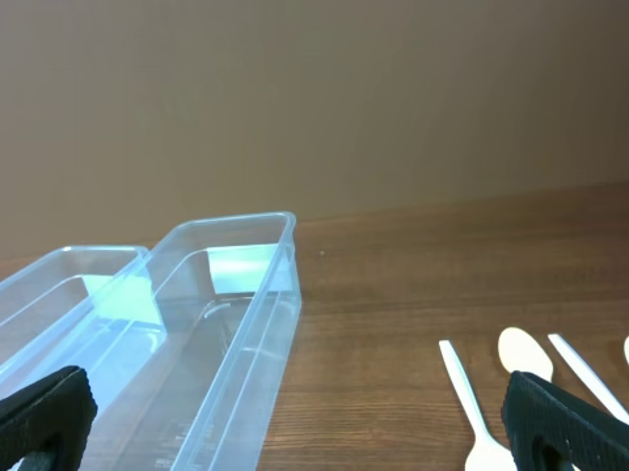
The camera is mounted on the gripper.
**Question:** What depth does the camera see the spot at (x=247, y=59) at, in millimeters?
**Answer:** Approximately 536 millimeters.

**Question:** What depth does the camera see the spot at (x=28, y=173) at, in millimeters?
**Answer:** Approximately 629 millimeters.

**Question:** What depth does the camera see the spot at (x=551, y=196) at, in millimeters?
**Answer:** Approximately 578 millimeters.

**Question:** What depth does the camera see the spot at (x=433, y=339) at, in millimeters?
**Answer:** Approximately 371 millimeters.

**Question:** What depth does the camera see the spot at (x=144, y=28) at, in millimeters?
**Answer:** Approximately 523 millimeters.

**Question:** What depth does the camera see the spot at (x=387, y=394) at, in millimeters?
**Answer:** Approximately 326 millimeters.

